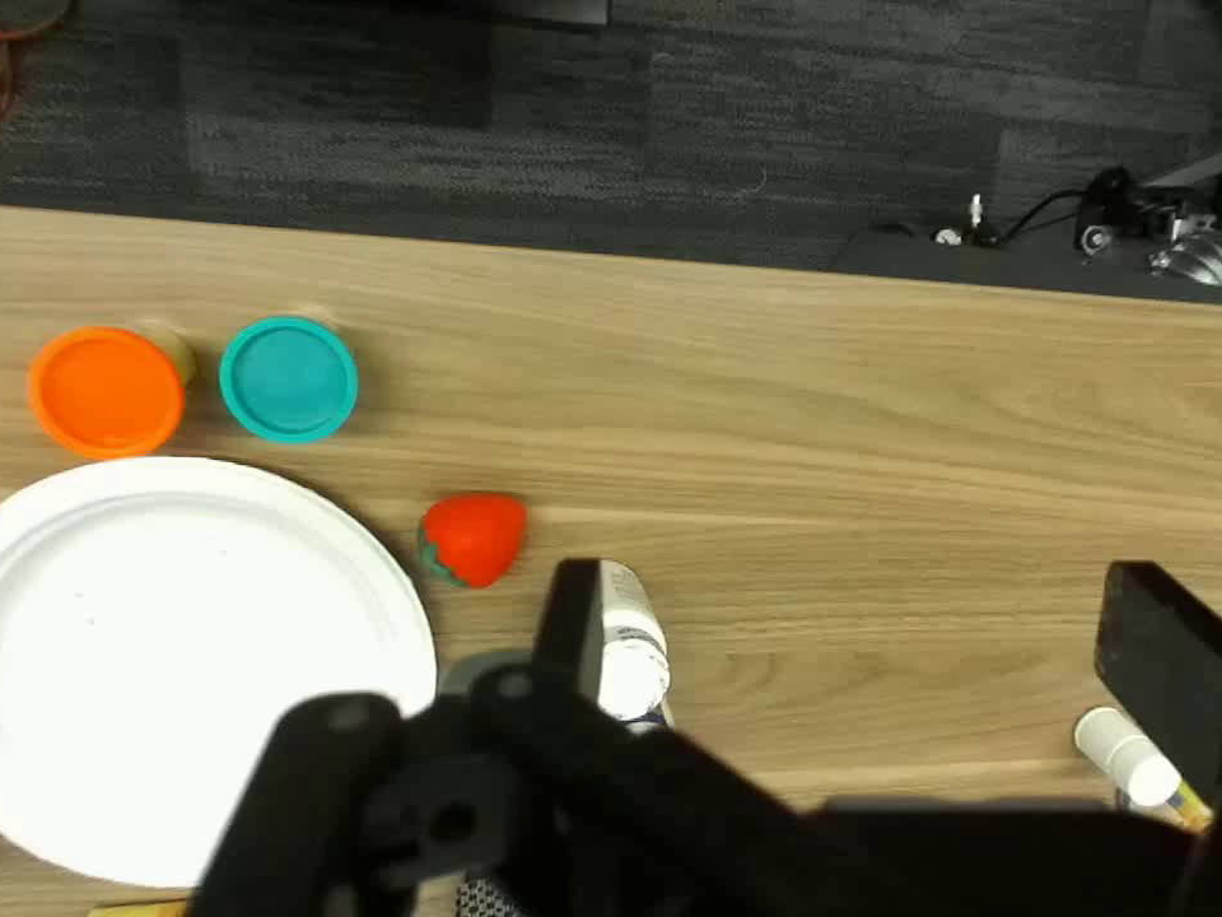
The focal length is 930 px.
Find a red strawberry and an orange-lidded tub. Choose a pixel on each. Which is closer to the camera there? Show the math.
Red strawberry: pixel (474, 539), depth ~ 41.6 cm
Orange-lidded tub: pixel (107, 390), depth ~ 35.7 cm
Compare the depths: 35.7 < 41.6
Answer: orange-lidded tub
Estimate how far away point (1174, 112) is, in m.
1.610
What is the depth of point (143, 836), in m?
0.454
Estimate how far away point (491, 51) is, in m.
1.368
